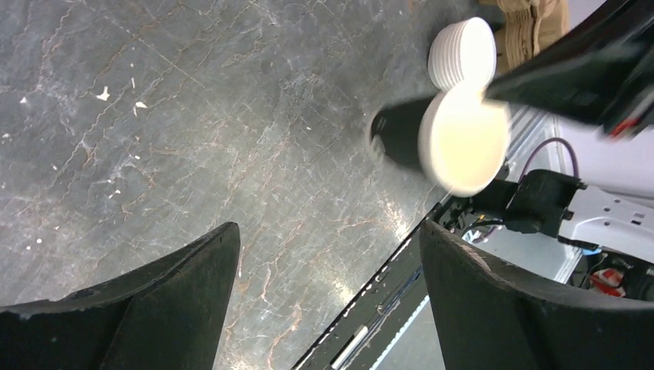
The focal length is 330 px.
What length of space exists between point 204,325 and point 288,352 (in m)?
0.332

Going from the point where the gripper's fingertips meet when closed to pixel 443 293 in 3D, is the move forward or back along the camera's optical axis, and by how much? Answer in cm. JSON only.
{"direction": "back", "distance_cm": 3.4}

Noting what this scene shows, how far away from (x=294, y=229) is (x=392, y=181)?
0.155m

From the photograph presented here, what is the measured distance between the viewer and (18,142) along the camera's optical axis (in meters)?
0.229

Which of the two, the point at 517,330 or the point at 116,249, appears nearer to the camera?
the point at 517,330

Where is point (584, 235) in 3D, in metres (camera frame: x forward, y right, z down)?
(0.417, 0.319, 0.062)

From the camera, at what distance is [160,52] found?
268 millimetres

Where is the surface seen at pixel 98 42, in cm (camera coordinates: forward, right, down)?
(24.4, -17.3, -10.7)

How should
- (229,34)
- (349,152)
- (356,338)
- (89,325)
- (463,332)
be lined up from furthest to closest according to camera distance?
(356,338)
(349,152)
(229,34)
(463,332)
(89,325)

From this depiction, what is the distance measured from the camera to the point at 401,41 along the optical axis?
41.4cm

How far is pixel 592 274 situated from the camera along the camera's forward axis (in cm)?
361.8

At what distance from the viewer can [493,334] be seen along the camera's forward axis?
0.262ft

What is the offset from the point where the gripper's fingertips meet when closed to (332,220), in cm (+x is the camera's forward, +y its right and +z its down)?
(25.2, 0.1, 2.2)

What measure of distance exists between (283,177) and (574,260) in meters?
0.954

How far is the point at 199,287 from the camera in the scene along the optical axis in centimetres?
10.3

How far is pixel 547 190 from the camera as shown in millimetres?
447

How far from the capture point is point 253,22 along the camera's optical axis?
1.005 feet

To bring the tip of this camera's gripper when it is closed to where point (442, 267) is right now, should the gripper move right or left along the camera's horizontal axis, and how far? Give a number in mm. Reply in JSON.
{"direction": "right", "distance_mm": 40}

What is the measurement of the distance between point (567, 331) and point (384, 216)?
1.311 feet

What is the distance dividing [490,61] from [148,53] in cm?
40.4

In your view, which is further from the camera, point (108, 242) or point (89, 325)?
point (108, 242)

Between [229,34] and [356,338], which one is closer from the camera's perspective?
[229,34]

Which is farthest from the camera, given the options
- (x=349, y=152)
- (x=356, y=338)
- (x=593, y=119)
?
(x=356, y=338)

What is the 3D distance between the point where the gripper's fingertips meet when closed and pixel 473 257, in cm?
6.8

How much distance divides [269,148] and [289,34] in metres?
0.115

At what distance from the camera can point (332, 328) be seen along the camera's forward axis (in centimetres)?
43.5

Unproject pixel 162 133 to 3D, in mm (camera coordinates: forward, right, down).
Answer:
(280, -143, -44)
